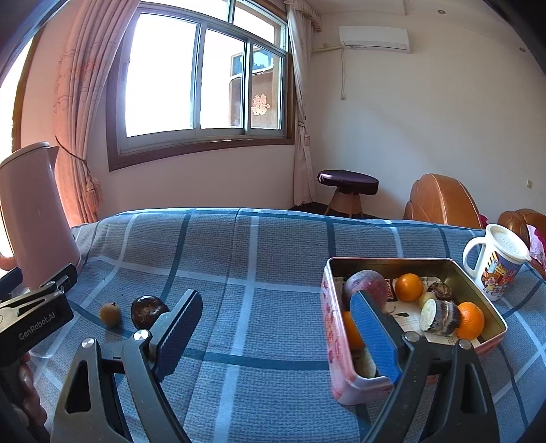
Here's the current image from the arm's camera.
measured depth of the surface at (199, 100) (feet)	3.7
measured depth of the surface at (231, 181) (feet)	5.1
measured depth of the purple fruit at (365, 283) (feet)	0.6
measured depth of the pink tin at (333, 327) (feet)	0.5
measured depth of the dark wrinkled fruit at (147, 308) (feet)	0.6
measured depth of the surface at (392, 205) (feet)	7.0
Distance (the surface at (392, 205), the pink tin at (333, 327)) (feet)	7.9
